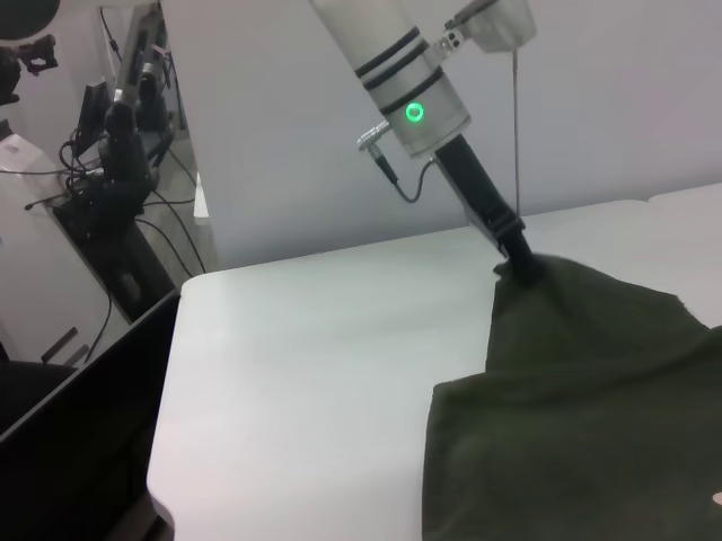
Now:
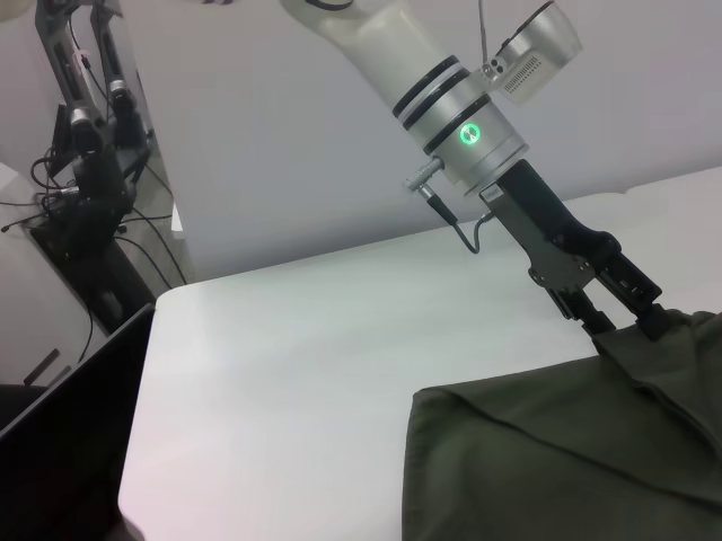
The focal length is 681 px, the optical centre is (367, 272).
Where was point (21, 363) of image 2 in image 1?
[40, 340]
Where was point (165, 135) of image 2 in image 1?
[196, 123]
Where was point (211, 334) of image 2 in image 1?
[235, 320]
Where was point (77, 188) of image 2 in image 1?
[102, 170]
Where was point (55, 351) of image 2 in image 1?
[73, 329]
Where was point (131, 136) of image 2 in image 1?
[154, 120]
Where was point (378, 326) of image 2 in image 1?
[400, 320]
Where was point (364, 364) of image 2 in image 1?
[386, 357]
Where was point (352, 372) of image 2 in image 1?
[374, 364]
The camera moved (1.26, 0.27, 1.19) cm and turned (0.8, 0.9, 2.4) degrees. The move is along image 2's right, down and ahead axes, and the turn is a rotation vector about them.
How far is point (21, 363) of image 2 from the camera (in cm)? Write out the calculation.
In image 1: (40, 340)
Lens distortion: small
Corrected for the turn = (40, 340) rotated by (-0.8, -0.9, -2.4) degrees = (30, 364)
Shift in x = 30 - 21 = 9 px, too small to triangulate
Depth by eye: about 180.4 cm
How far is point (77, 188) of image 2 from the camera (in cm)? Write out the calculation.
In image 1: (102, 170)
Lens distortion: small
Corrected for the turn = (102, 170) rotated by (-0.8, -0.9, -2.4) degrees = (86, 191)
Shift in x = 86 - 77 = 9 px, too small to triangulate
Depth by eye: about 163.2 cm
